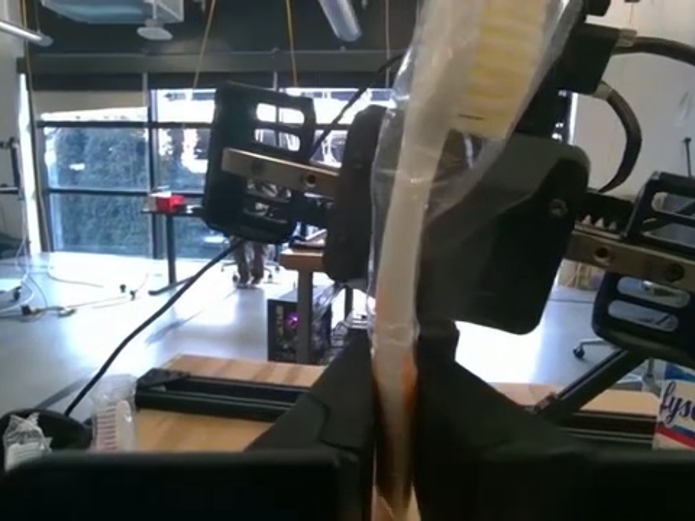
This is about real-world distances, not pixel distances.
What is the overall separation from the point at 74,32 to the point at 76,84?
1.603 feet

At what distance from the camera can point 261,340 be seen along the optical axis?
315.8cm

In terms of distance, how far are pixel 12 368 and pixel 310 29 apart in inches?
136.76

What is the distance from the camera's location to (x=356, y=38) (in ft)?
13.010

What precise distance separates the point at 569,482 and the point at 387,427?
0.043 meters

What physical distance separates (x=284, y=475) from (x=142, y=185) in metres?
5.252

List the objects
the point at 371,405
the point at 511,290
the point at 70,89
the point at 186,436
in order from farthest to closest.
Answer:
the point at 70,89
the point at 186,436
the point at 511,290
the point at 371,405

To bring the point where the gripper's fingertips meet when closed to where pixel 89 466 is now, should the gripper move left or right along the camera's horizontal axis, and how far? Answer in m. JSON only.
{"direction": "left", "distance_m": 0.029}

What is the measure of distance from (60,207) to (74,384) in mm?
3137

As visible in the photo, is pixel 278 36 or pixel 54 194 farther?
pixel 54 194

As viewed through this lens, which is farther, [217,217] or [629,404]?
[629,404]

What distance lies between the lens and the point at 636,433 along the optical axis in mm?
550

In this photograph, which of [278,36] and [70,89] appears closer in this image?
[278,36]

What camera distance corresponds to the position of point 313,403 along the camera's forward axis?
7.0 centimetres

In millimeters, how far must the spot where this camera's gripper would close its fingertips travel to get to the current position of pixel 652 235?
102

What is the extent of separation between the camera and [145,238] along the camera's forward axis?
4.879m

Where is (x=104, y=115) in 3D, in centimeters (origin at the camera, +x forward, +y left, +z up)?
(472.2, 245.6, 147.4)

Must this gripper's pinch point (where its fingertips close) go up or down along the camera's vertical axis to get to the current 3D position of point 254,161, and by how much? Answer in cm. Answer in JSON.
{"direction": "up", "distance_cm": 5.7}

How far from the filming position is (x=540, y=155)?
132 mm

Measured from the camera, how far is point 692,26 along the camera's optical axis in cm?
357.8

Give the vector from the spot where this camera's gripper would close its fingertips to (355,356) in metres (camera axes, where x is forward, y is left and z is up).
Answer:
(-0.019, 0.008, 0.002)

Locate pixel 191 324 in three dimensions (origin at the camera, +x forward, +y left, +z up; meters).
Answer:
(3.429, 1.142, -0.472)

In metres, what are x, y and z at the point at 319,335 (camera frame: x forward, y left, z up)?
(2.408, 0.145, -0.382)

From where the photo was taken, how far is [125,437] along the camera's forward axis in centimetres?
24.5

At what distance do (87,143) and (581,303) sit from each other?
5.117 metres

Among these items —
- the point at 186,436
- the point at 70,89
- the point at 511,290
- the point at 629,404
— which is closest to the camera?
the point at 511,290

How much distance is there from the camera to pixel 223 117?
0.584 feet
